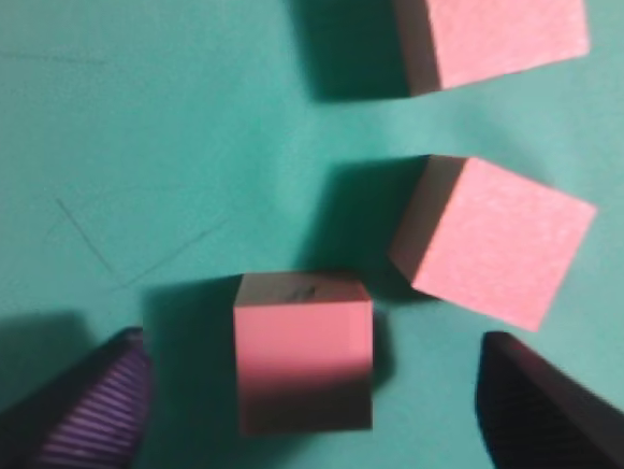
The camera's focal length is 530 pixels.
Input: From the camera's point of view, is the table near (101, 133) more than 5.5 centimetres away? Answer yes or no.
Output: yes
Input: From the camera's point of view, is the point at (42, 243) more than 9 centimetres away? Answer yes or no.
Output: yes
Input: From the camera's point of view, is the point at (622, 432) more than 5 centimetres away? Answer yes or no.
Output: yes
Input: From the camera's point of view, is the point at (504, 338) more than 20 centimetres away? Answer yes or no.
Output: no
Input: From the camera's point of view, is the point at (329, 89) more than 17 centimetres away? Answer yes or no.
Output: no
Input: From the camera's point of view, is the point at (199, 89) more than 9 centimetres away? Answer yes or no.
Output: yes
